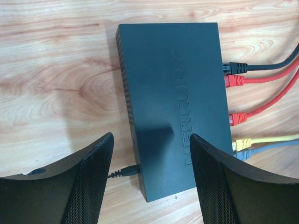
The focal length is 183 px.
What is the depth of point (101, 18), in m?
0.17
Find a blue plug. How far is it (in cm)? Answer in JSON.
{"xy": [243, 154], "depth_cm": 20.6}
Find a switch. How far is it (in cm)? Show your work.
Pixel: (175, 93)
Endpoints: (166, 23), (184, 190)
Span in pixels = √((184 − 166)² + (190 − 23)²) = 168 px
Physical span ≈ 15.7 cm
Depth = focal length × physical span ÷ span in pixels = 183 × 15.7 ÷ 168 = 17.1 cm
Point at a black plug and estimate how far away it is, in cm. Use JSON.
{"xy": [234, 68], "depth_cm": 19.6}
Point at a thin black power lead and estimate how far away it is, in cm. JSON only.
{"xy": [122, 172], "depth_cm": 16.6}
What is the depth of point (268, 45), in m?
0.23
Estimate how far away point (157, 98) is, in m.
0.16
